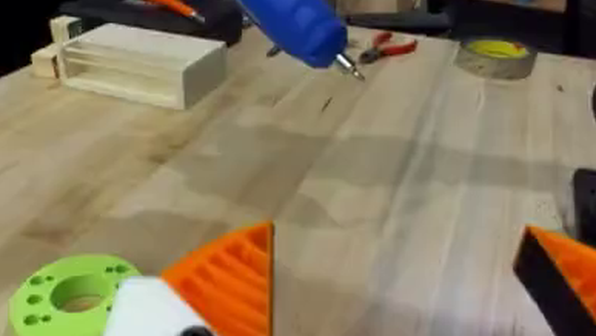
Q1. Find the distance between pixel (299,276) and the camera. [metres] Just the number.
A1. 0.422

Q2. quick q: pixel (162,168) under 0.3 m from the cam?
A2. nope

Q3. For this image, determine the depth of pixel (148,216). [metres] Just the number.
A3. 0.478

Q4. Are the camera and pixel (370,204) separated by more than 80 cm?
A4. nope

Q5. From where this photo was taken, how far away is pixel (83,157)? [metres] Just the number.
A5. 0.559

